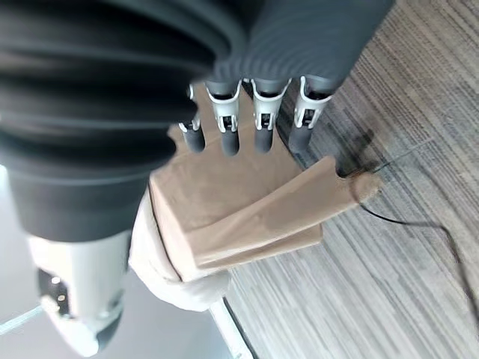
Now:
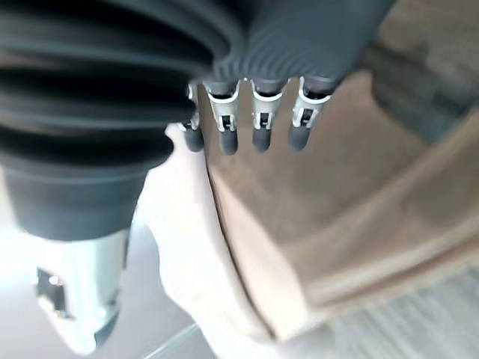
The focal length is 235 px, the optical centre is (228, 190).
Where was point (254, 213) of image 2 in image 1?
[172, 209]
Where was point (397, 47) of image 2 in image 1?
hidden
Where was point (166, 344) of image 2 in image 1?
hidden
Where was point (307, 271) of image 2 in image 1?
[198, 249]
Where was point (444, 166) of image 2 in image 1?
[295, 193]
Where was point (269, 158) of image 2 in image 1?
[189, 172]
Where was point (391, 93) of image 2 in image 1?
hidden
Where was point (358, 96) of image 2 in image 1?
hidden
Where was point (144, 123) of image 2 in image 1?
on the gripper
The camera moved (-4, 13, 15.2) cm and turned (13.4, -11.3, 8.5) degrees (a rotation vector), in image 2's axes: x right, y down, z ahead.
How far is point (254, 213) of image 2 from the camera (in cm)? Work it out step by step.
Match in image 1: (172, 209)
Lens distortion: small
Corrected for the turn = (172, 209) rotated by (-13.4, 11.3, -8.5) degrees = (225, 270)
Disparity in y = 270 - 213 = 57 px
Pixels from centre = 270 - 190 = 80 px
Depth = (focal length * move down - pixels from centre * move ahead) / disparity = (235 * 13 - 80 * 15.2) / 57 = (3055 - 1216) / 57 = 1839 / 57 = 32.3 cm
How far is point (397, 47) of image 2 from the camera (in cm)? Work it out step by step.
Match in image 1: hidden, so can't triangulate
Depth: about 51.5 cm
